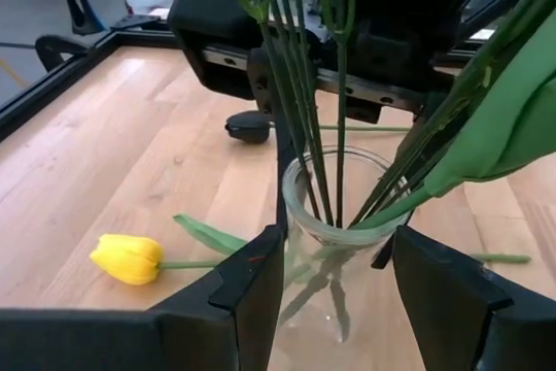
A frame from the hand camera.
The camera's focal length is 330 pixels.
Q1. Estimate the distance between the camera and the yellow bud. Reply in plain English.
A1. By my estimate, the yellow bud is 228 millimeters from the camera.

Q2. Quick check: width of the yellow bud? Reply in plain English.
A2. The yellow bud is roughly 42 millimeters across.

